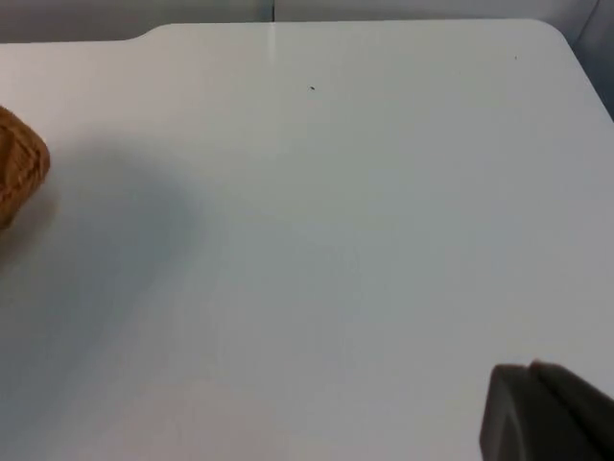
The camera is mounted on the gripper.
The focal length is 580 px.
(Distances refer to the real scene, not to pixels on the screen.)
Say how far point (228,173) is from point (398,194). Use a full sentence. The direct distance between point (228,173) and point (398,194) works out to 16.5 cm.
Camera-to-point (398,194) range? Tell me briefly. The z-distance from the camera to point (398,194) is 56.3 cm.
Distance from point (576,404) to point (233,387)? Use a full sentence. A string stretched from point (233,387) to point (576,404) would measure 36.8 cm.
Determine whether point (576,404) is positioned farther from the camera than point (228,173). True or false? false
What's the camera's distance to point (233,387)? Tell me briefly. In camera coordinates, point (233,387) has a depth of 44.5 cm.
